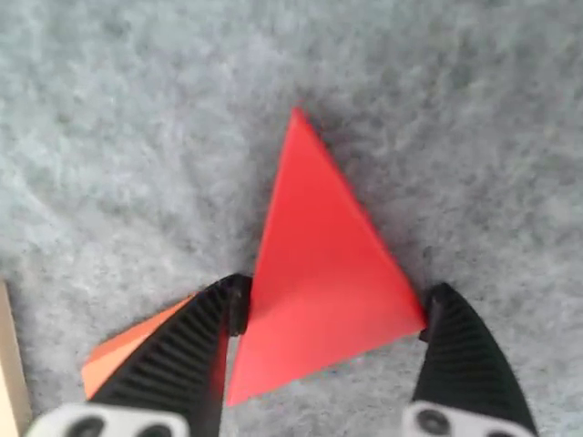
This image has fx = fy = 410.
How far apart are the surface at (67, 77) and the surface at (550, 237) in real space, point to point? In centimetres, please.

Approx. 12.3 centimetres

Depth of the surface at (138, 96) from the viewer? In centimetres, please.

Approx. 9.3 centimetres

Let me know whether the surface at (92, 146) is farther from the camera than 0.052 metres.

Yes

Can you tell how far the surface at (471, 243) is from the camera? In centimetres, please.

Approx. 10.9 centimetres

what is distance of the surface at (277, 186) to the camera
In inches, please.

Approx. 4.0 inches

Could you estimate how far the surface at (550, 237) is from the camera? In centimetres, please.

Approx. 10.6 centimetres

